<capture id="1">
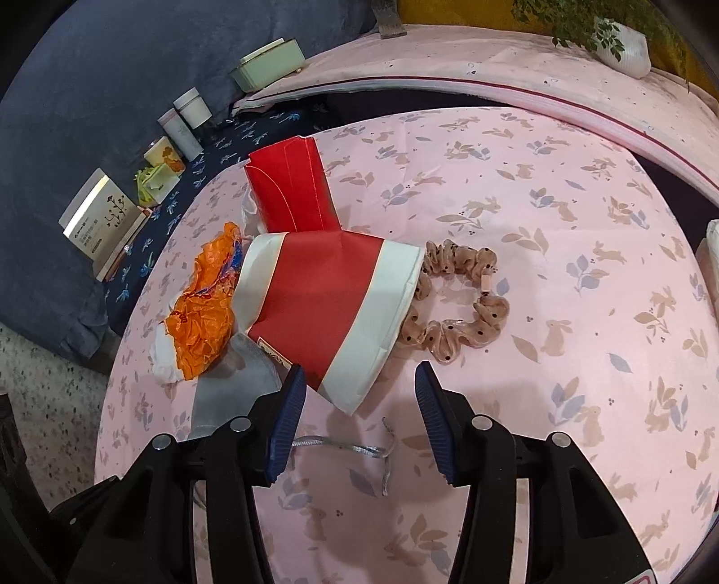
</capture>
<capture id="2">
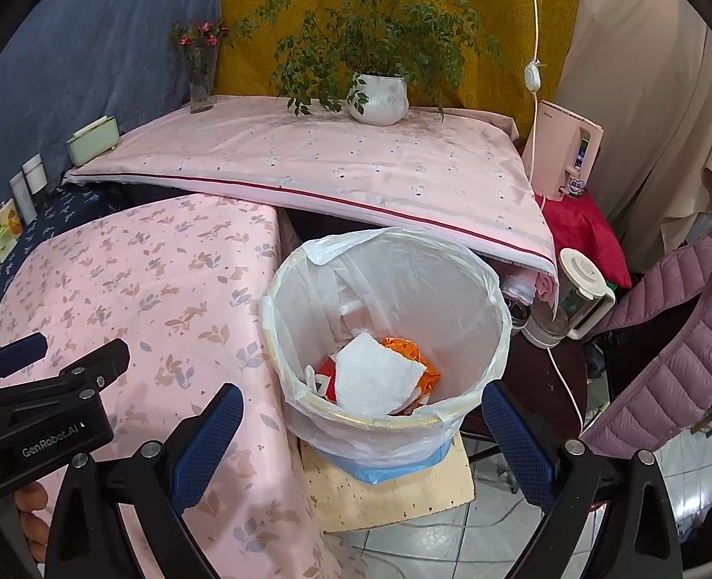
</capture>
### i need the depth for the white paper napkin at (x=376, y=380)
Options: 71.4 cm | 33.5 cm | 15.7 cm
33.5 cm

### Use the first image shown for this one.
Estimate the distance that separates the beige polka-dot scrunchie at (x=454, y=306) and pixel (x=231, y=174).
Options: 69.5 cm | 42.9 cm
42.9 cm

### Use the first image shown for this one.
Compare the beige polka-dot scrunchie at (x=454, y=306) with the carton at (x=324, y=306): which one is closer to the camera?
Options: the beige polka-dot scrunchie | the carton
the carton

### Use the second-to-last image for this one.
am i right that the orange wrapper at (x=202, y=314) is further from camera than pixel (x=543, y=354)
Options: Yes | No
Yes

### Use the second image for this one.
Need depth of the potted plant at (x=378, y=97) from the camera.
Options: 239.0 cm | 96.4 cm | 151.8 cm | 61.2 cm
61.2 cm

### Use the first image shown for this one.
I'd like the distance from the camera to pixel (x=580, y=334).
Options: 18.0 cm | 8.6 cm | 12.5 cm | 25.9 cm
12.5 cm

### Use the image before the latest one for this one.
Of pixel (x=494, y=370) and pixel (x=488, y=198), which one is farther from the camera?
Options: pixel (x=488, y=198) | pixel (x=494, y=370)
pixel (x=488, y=198)

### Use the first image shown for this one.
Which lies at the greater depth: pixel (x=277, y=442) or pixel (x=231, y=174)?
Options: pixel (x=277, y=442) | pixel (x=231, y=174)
pixel (x=231, y=174)

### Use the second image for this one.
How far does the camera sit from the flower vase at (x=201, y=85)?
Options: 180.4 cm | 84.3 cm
84.3 cm

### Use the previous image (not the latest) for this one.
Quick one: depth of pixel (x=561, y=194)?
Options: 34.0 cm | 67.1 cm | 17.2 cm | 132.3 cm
17.2 cm

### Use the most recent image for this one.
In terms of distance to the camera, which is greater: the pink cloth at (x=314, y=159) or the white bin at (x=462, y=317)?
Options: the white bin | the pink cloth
the pink cloth

